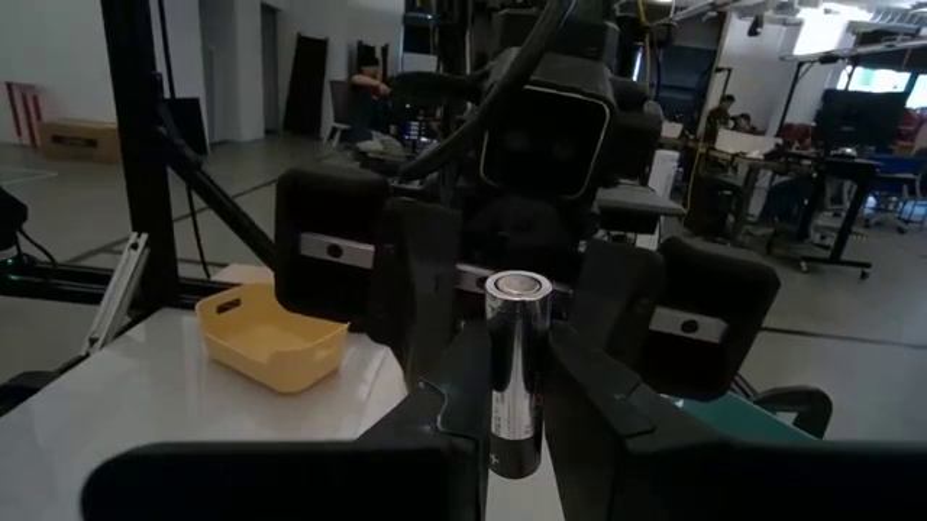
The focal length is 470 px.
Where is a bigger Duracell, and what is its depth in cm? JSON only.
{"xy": [516, 288], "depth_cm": 10.1}
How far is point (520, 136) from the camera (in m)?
0.176
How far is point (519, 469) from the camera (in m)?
0.109
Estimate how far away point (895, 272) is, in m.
4.237
